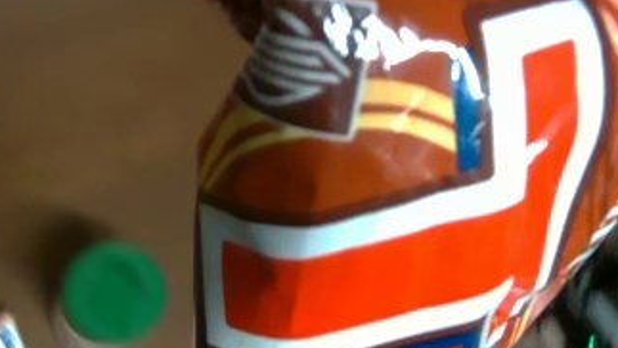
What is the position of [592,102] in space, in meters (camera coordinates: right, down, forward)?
(0.030, -0.008, 0.066)

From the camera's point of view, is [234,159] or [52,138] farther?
[52,138]

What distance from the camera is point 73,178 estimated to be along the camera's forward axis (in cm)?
51.2

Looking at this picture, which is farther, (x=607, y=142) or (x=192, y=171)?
(x=192, y=171)

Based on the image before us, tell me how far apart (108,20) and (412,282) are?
0.577m

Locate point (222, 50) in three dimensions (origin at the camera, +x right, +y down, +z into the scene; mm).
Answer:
(-85, -121, 630)

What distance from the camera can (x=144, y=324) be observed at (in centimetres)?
41.1

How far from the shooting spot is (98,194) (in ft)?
1.694

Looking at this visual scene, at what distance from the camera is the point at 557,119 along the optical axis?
64 mm

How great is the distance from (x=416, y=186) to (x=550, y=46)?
0.020 m

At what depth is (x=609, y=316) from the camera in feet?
1.423

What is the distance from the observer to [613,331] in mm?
432

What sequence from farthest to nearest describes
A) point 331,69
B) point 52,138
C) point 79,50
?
1. point 79,50
2. point 52,138
3. point 331,69

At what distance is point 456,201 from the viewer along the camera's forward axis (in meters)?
0.061

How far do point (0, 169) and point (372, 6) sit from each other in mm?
496

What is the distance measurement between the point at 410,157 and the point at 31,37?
0.554 m

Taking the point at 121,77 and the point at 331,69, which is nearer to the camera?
the point at 331,69

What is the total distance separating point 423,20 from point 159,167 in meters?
0.513

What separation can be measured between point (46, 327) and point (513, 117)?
46.7cm

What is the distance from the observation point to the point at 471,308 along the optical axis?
0.211ft

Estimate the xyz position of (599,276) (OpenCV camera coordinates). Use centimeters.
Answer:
(20.9, 7.3, 43.8)

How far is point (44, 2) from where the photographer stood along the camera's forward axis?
1.838 feet

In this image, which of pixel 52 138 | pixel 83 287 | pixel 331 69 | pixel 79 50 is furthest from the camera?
pixel 79 50
